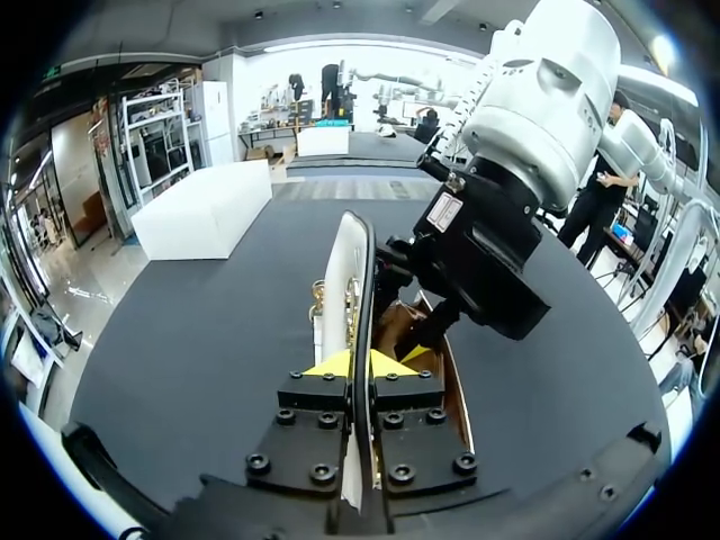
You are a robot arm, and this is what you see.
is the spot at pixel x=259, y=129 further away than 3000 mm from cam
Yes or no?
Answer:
Yes
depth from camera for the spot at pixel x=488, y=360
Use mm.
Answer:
About 309 mm from the camera.
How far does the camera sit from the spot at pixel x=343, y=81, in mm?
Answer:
It's 1179 mm away.
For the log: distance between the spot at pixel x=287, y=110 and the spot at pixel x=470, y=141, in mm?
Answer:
My estimate is 5784 mm.
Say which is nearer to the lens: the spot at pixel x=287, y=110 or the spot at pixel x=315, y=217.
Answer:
The spot at pixel x=315, y=217, by the look of it.
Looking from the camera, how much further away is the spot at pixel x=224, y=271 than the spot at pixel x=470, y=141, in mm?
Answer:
327 mm more distance.
